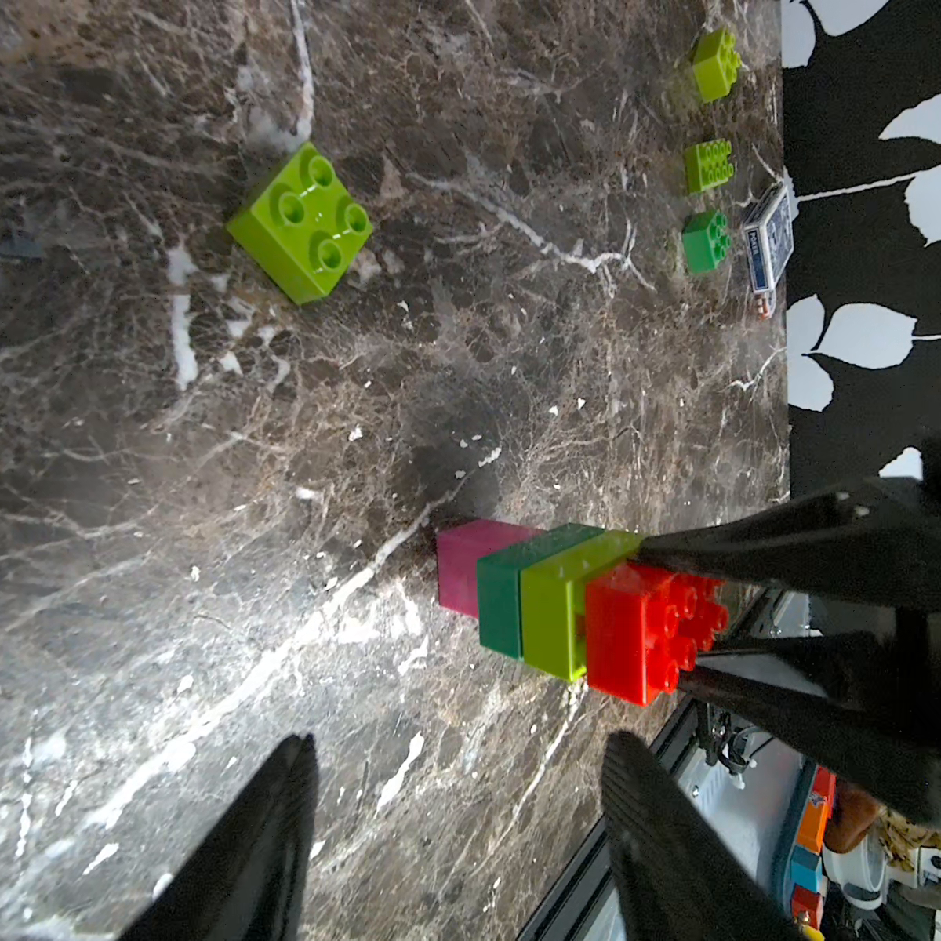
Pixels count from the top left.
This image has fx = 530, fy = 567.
Suppose two grippers wait at opposite side edges of the image. Which one, left or right, has the shorter reach to the loose lime brick seen at (299, 220)?

left

Which side of the image centre has room free of the loose lime brick seen at (299, 220), right or left?

right

In a depth map coloured red for near and blue for far, would the dark green block seen at (705, 240) be redder than the loose lime brick seen at (299, 220)?

no

